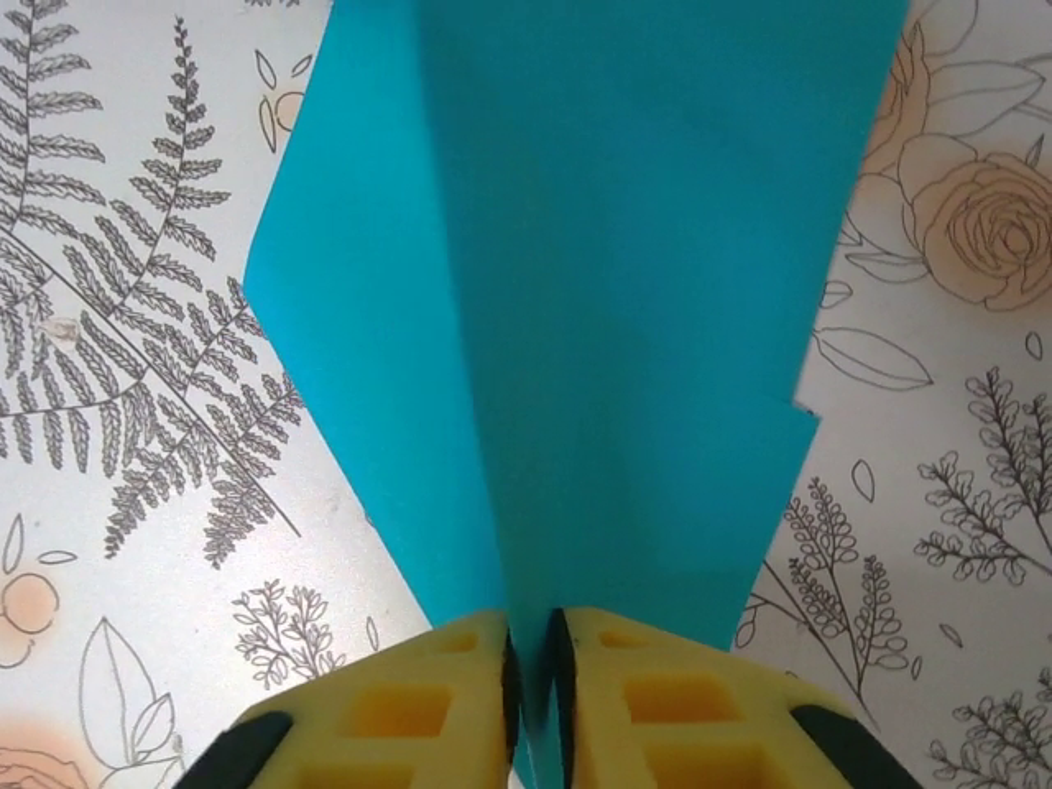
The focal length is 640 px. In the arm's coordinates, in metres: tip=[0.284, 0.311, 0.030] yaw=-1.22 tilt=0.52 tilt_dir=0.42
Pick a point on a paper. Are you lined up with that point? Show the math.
Paper: pixel (609, 296)
Going straight down, the gripper lands at: (541, 611)
Error right in the picture: about 0.012 m
Error up in the picture: about 0.053 m
Picture right, in the arm's axes = (cos(yaw), sin(yaw)) = (cos(-1.22), sin(-1.22)) = (0.344, -0.939)
Picture up, in the arm's axes = (-sin(yaw), cos(yaw)) = (0.939, 0.344)
Move = error right * picture right + error up * picture up = 0.012 * (0.344, -0.939) + 0.053 * (0.939, 0.344) = (0.054, 0.007) m
Target = tip + move = (0.284, 0.311) + (0.054, 0.007) = (0.338, 0.318) m
Length of the move = sqrt(0.054^2 + 0.007^2) = 0.054 m
Lined up (within 0.02 m)? 0.054 >= 0.02, so no
